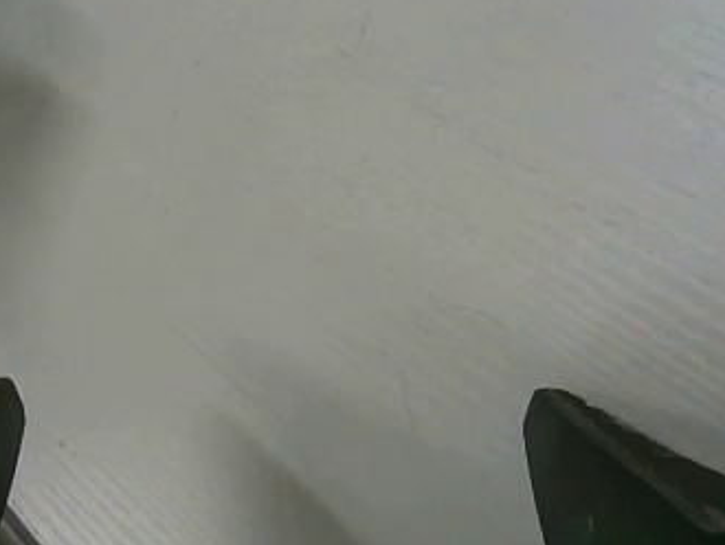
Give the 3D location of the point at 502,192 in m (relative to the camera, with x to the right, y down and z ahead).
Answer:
(0.024, -0.014, 0.155)

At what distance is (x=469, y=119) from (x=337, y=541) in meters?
0.092

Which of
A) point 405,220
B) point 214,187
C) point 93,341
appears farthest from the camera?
point 93,341

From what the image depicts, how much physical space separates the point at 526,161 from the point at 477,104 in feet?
0.046

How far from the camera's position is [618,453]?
110mm

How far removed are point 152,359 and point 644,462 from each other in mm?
139

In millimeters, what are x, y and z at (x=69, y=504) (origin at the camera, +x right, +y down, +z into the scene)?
(-85, 67, 242)

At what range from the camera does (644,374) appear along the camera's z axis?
0.141 metres

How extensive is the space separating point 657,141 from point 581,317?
0.031 metres

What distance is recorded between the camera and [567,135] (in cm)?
14.7

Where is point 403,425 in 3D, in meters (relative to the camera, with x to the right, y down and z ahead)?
(0.008, 0.030, 0.170)

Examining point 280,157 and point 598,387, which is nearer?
point 598,387

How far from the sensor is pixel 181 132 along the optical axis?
204mm

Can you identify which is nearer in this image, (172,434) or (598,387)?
(598,387)

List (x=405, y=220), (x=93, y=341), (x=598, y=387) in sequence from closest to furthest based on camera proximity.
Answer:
(x=598, y=387)
(x=405, y=220)
(x=93, y=341)

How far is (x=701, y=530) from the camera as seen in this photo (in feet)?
0.285

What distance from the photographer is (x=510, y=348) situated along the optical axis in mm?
155

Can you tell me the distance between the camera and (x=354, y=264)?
0.175 m

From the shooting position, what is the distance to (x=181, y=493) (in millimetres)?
212

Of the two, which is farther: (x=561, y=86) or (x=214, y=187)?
(x=214, y=187)

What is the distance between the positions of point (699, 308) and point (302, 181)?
3.28 inches

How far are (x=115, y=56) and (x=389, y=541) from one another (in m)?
0.136

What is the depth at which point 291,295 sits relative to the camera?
7.30 inches
